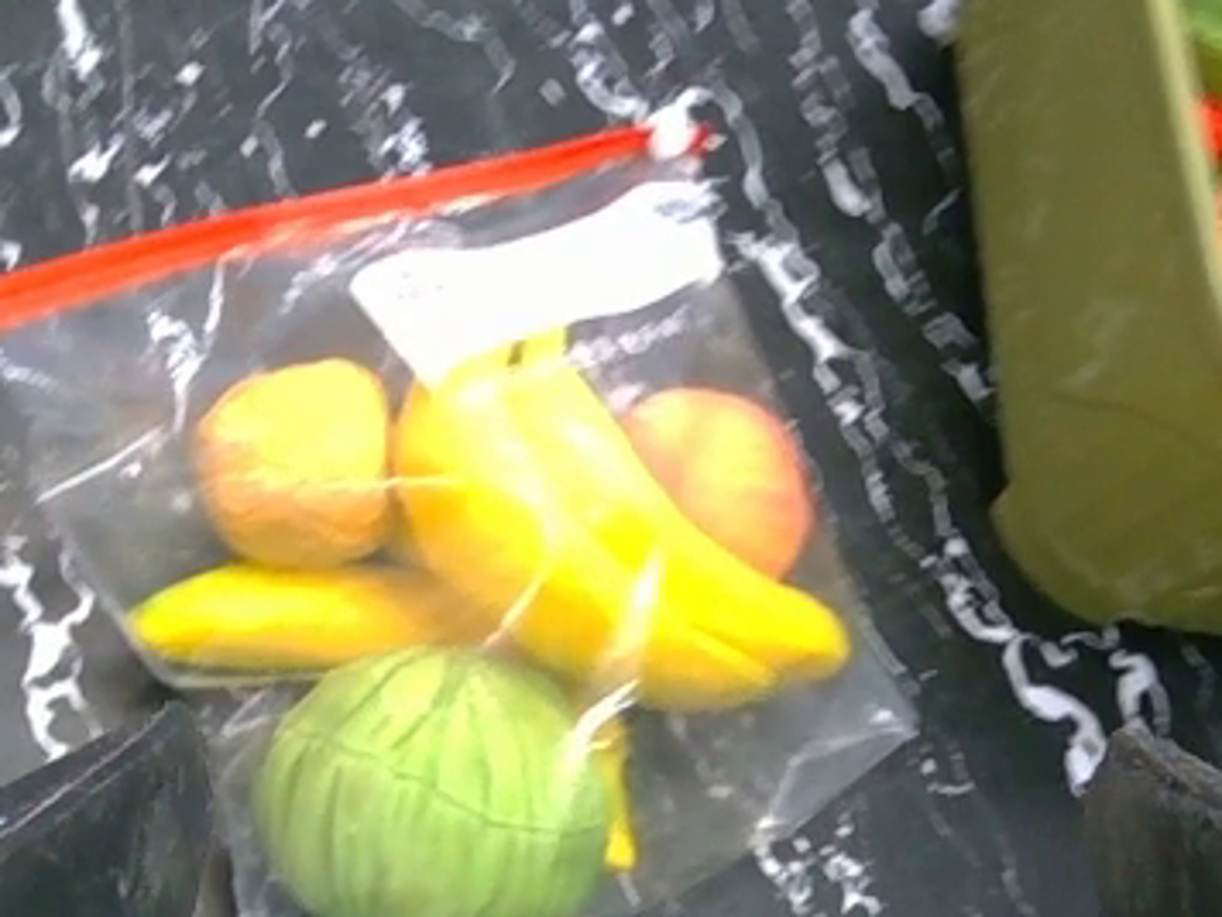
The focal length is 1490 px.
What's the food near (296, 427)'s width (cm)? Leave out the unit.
5.4
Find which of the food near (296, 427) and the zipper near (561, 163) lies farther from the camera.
zipper
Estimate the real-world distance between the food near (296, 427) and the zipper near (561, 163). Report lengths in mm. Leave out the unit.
135
